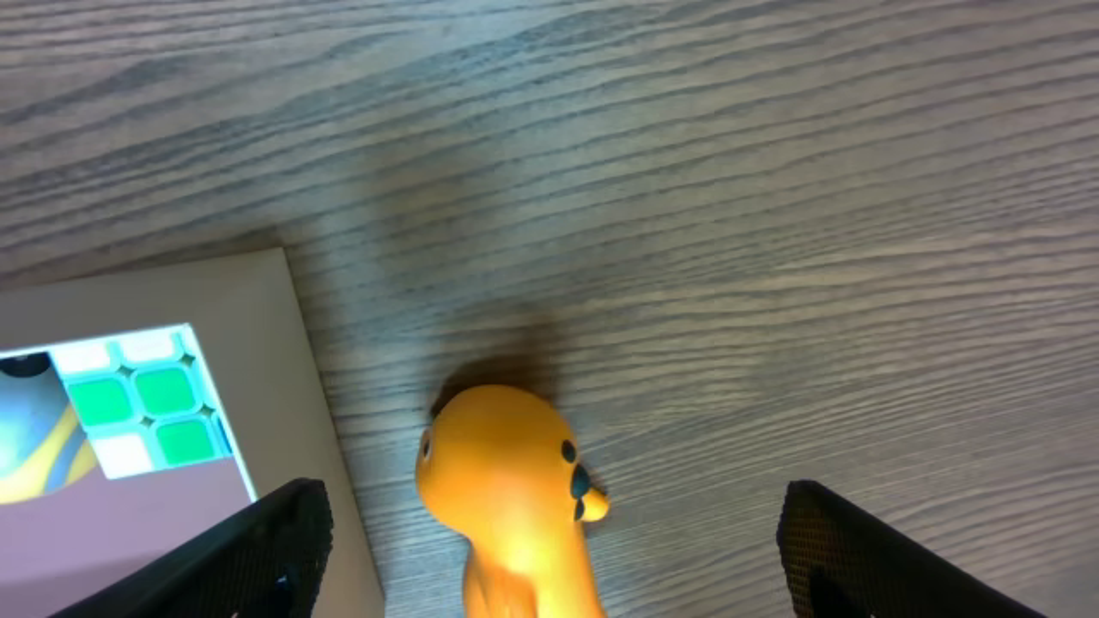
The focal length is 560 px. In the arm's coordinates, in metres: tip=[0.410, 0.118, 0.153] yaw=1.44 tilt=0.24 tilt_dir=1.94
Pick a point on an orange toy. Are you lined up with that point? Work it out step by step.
Orange toy: at (505, 488)
Spot straight below the gripper: (469, 277)
Offset right in the image ≈ 0.007 m
Offset up in the image ≈ -0.066 m
Image right, in the arm's axes = (cos(yaw), sin(yaw)) = (cos(1.44), sin(1.44)) = (0.130, 0.991)
Image up, in the arm's axes = (-sin(yaw), cos(yaw)) = (-0.991, 0.130)
Move = offset right × image right + offset up × image up = 0.007 × (0.130, 0.991) + (-0.066) × (-0.991, 0.130) = (0.066, -0.002) m
Target = tip + move = (0.410, 0.118) + (0.066, -0.002) = (0.476, 0.116) m
Distance to move = √(0.066² + (-0.002)²) = 0.066 m
Lined up (within 0.02 m)? 0.066 ≥ 0.02, so no
